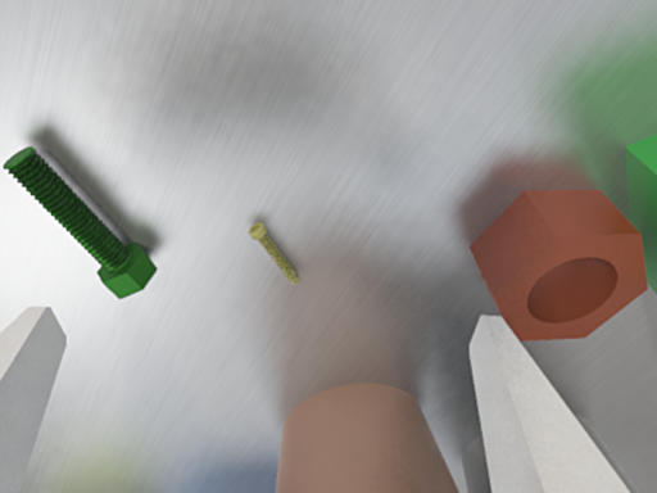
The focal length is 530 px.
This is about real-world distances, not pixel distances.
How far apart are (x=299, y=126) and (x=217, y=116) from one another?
0.063ft

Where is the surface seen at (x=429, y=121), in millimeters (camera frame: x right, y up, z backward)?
(24, 30, -129)

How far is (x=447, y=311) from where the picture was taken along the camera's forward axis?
0.172 metres

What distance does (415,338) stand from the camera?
17.9 centimetres

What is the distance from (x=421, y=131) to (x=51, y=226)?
0.316 feet

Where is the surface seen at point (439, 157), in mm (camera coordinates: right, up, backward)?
(28, 23, -135)

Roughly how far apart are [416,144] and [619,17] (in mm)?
52

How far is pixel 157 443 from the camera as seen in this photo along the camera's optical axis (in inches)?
7.93

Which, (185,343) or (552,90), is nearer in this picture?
(552,90)

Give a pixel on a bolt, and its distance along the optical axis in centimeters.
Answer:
[273, 252], 14.5 centimeters

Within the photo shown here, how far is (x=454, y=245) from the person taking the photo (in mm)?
155

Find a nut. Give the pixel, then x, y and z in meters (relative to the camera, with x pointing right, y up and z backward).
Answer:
[551, 242], at (0.054, 0.001, -0.130)

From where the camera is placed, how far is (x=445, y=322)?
176mm

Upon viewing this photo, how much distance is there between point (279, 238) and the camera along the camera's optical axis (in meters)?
0.146

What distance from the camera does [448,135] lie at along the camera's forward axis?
132 mm

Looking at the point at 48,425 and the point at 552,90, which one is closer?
the point at 552,90

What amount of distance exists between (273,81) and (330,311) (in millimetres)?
76

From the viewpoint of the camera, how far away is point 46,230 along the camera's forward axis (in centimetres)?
13.6
